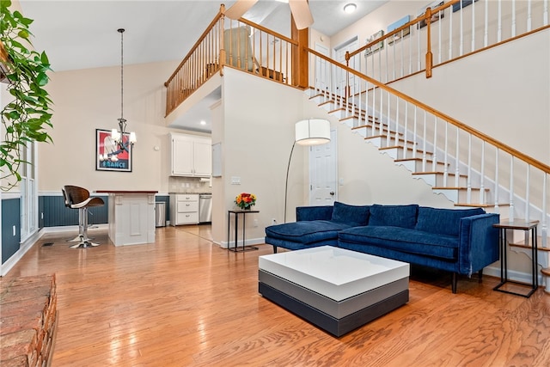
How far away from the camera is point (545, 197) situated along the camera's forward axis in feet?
9.48

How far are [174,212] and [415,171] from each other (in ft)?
19.4

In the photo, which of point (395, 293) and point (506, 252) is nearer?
point (395, 293)

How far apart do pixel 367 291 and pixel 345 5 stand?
672 centimetres

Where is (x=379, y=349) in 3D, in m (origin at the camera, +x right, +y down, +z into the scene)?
(0.63, 1.01, 1.73)

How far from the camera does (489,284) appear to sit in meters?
2.97

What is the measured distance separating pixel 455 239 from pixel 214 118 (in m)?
4.17

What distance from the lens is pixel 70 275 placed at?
10.5ft

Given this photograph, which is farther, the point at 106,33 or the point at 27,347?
the point at 106,33

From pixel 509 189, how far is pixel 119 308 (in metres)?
4.56

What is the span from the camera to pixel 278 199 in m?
5.33

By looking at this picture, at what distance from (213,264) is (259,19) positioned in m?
6.59

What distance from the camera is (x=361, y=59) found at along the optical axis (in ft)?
21.7

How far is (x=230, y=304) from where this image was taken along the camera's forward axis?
7.91 ft

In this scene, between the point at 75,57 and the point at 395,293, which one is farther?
the point at 75,57

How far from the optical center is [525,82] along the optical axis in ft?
11.8

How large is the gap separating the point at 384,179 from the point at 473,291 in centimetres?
203

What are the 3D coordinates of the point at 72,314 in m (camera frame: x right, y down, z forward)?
(-1.57, 1.02, 2.22)

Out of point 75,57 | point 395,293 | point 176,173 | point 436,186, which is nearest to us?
point 395,293

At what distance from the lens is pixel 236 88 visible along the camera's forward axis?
4.88 meters

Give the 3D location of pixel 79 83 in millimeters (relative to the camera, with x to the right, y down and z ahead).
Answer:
(-4568, -2329, 6672)

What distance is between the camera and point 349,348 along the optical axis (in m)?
1.74

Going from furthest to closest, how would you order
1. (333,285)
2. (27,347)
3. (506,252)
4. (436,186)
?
1. (436,186)
2. (506,252)
3. (333,285)
4. (27,347)
